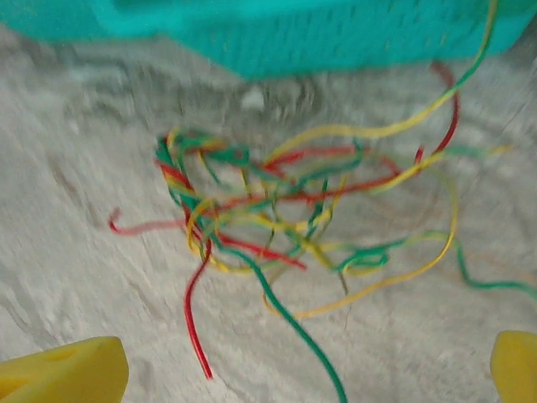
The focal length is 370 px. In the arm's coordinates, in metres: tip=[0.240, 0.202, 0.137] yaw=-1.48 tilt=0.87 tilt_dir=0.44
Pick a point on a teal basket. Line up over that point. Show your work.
Teal basket: at (258, 29)
Spot straight below the gripper: (395, 351)
Gap right in the image ≈ -0.044 m
Gap up in the image ≈ 0.168 m
Image right, in the arm's axes = (cos(yaw), sin(yaw)) = (cos(-1.48), sin(-1.48)) = (0.091, -0.996)
Image up, in the arm's axes = (-sin(yaw), cos(yaw)) = (0.996, 0.091)
Move = gap right × image right + gap up × image up = -0.044 × (0.091, -0.996) + 0.168 × (0.996, 0.091) = (0.163, 0.059) m
New position = tip + move = (0.240, 0.202) + (0.163, 0.059) = (0.403, 0.261) m
Length of the move = √(0.163² + 0.059²) = 0.173 m
Lined up to begin with (within 0.02 m)? 0.173 ≥ 0.02, so no
